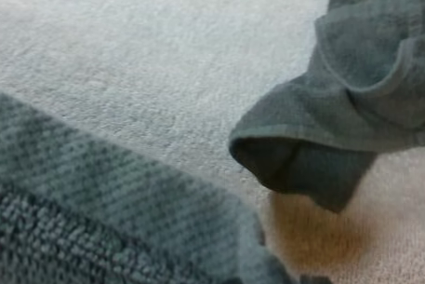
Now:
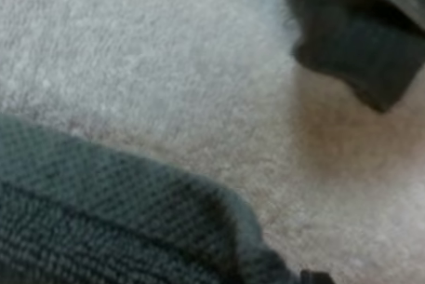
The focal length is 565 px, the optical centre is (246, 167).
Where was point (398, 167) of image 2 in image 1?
[359, 251]
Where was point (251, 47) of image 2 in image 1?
[238, 187]
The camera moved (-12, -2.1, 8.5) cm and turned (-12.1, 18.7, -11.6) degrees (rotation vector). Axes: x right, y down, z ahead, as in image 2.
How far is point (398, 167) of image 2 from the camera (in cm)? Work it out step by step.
In image 1: (359, 251)
Lens distortion: small
With the camera's turn undone = (359, 251) rotated by (12.1, -18.7, 11.6) degrees = (166, 133)
Disparity in x = 166 − 398 = -232 px
Pixels from centre = 166 − 246 = -80 px
Depth = (focal length × move right − pixels from centre × move ahead) ÷ disparity = (565 × (-12) − (-80) × 8.5) ÷ (-232) = (-6780 − (-680)) ÷ (-232) = -6100 ÷ (-232) = 26.3 cm
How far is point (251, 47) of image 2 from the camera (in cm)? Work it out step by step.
In image 1: (238, 187)
Lens distortion: small
With the camera's turn undone = (238, 187) rotated by (12.1, -18.7, 11.6) degrees = (53, 42)
Disparity in x = 53 − 251 = -198 px
Pixels from centre = 53 − 246 = -193 px
Depth = (focal length × move right − pixels from centre × move ahead) ÷ disparity = (565 × (-12) − (-193) × 8.5) ÷ (-198) = (-6780 − (-1640.5)) ÷ (-198) = -5139.5 ÷ (-198) = 26.0 cm
